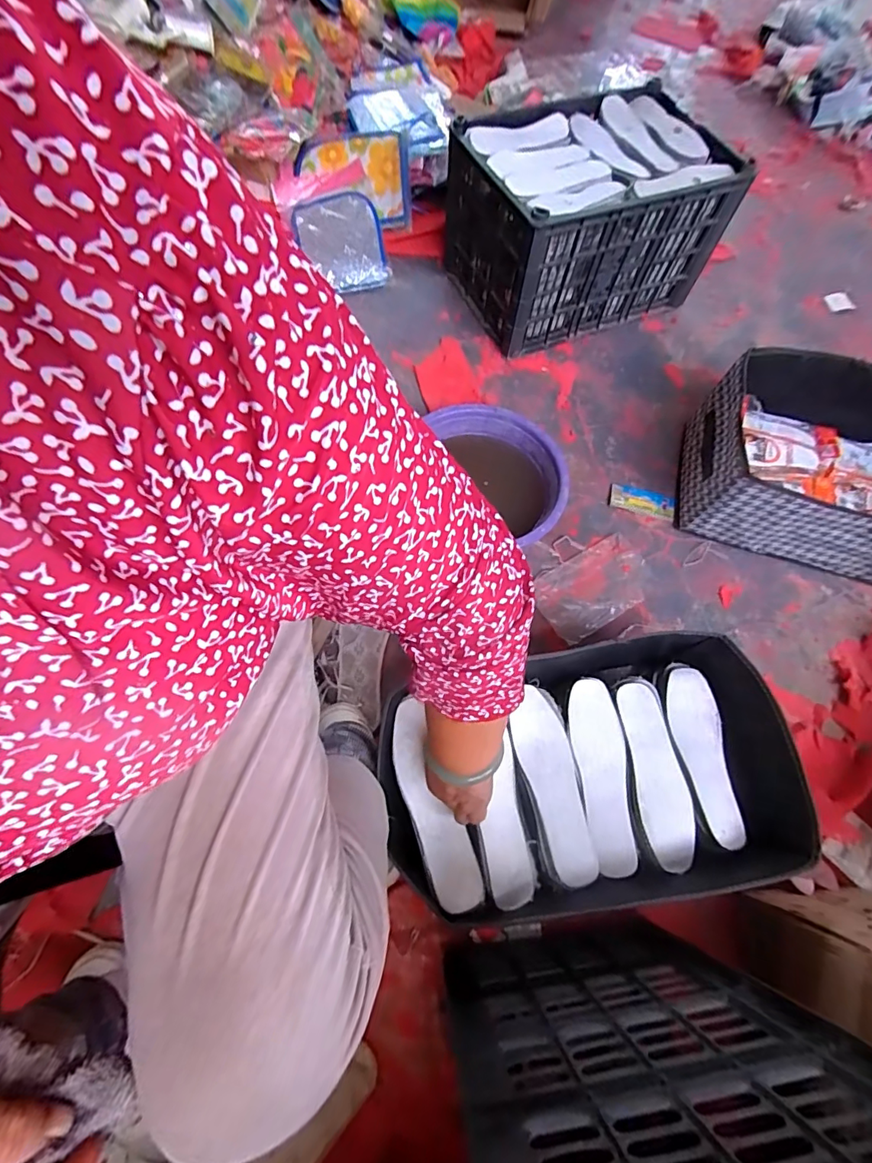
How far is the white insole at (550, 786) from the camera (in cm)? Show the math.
Edges: (525, 686), (581, 888)
True size ≈ 26.1 cm
Size in the image = √((581 - 525)² + (888 - 686)²) = 210 px
Focal length ≈ 470 px
Distance = focal length · true size / size in the image = 470 · 26.1 / 210 = 58.4 cm
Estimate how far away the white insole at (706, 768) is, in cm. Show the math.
Edges: (681, 665), (727, 850)
True size ≈ 24.9 cm
Size in the image = √((727 - 681)² + (850 - 665)²) = 191 px
Distance = focal length · true size / size in the image = 470 · 24.9 / 191 = 61.3 cm
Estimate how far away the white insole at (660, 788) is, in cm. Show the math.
Edges: (639, 679), (679, 874)
True size ≈ 25.4 cm
Size in the image = √((679 - 639)² + (874 - 679)²) = 199 px
Distance = focal length · true size / size in the image = 470 · 25.4 / 199 = 60.0 cm
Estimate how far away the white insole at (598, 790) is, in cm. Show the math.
Edges: (584, 678), (625, 876)
True size ≈ 26.0 cm
Size in the image = √((625 - 584)² + (876 - 678)²) = 202 px
Distance = focal length · true size / size in the image = 470 · 26.0 / 202 = 60.5 cm
